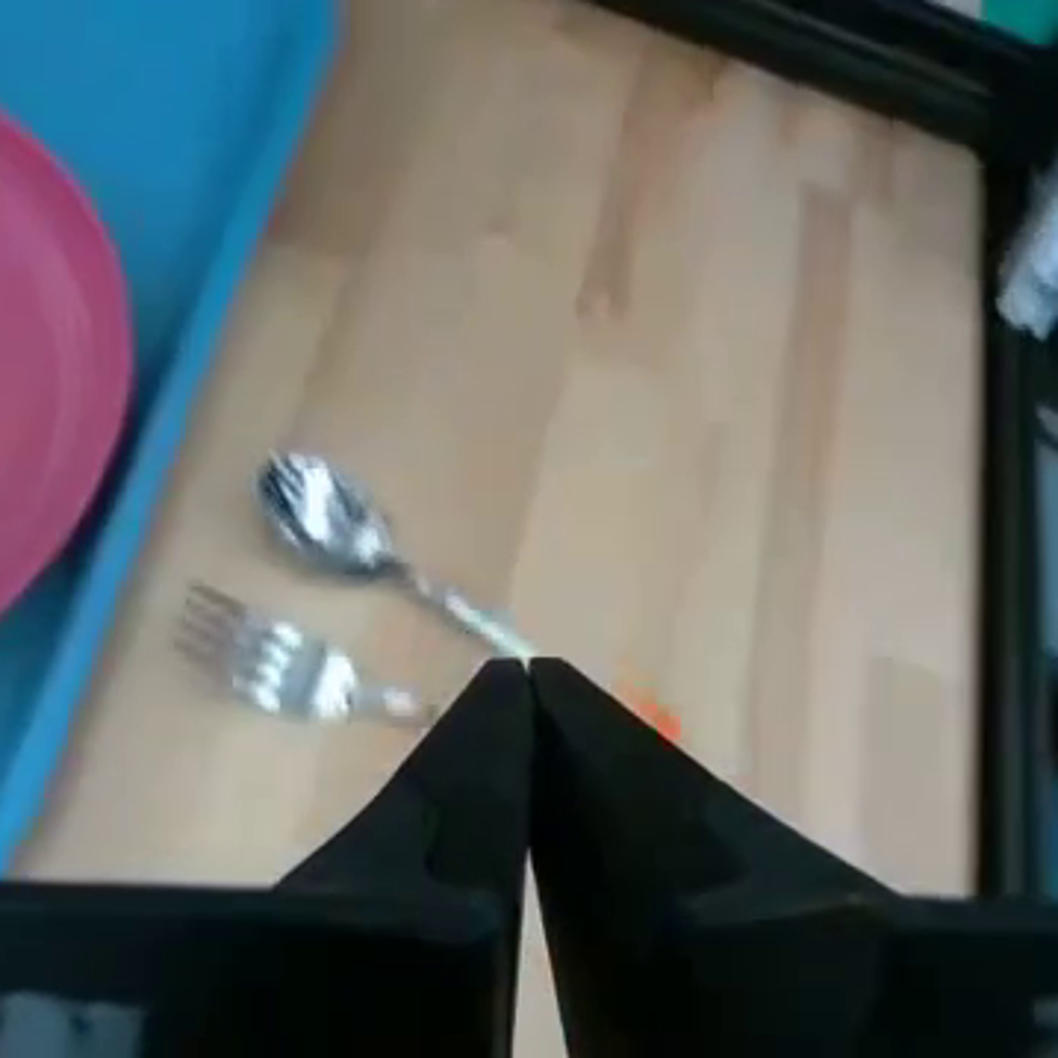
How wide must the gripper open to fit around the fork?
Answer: about 2.9 centimeters
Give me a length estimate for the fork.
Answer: about 7.6 centimeters
